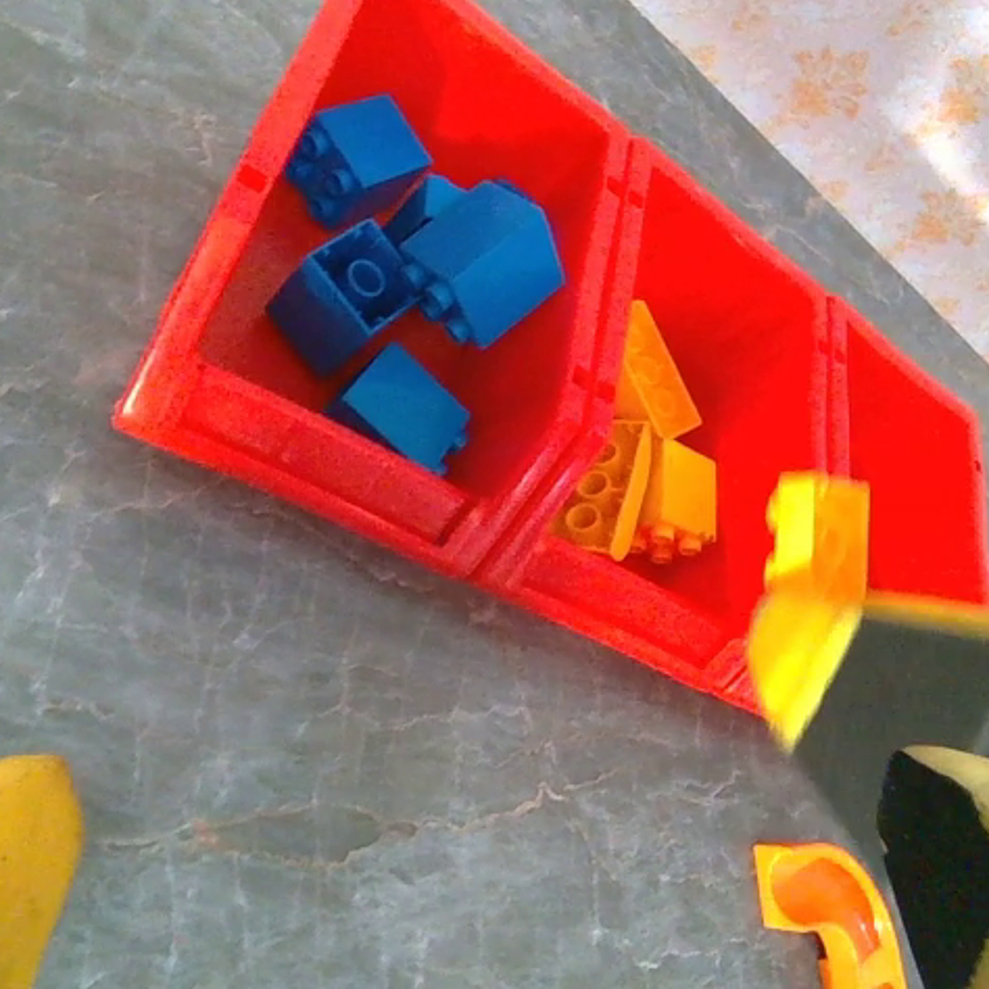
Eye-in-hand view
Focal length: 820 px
After going 10 cm forward, am I still short of the small blue brick at <355, 159>?
=> yes
Is the small blue brick at <355, 159> to the gripper's left or to its right?
=> left
Gripper-frame vertical error to the small blue brick at <355, 159>? (in cm) Roughly is fine.
=> up 5
